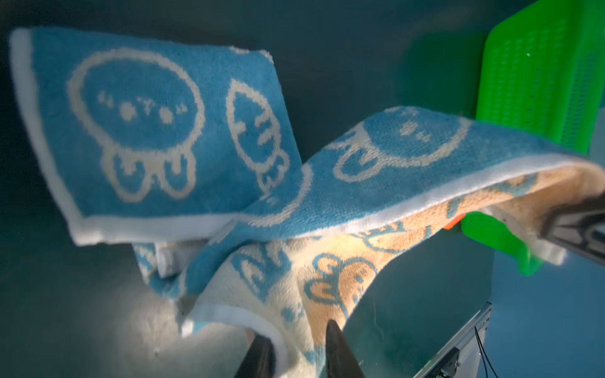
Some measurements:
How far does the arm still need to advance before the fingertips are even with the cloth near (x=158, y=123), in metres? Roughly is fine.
0.05
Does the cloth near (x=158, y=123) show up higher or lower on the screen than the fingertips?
Higher
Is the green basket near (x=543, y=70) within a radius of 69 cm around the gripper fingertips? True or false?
True
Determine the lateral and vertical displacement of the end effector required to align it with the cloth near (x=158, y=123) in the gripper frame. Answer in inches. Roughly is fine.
left 3 and up 3
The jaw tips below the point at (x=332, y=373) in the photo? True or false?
False
